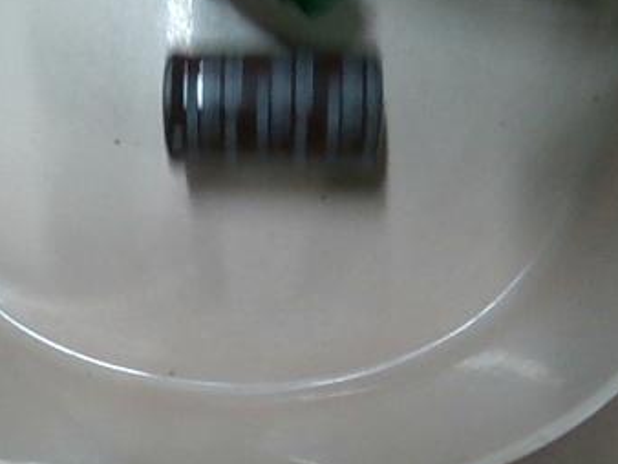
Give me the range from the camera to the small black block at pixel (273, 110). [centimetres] 18.7 centimetres.
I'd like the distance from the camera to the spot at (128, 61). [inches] 7.8 inches.
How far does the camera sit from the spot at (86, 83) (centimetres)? 19.8 centimetres.
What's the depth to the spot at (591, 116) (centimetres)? 20.0 centimetres.
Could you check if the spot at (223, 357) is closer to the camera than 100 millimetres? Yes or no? No.
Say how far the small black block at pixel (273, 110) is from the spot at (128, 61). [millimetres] 45 millimetres.
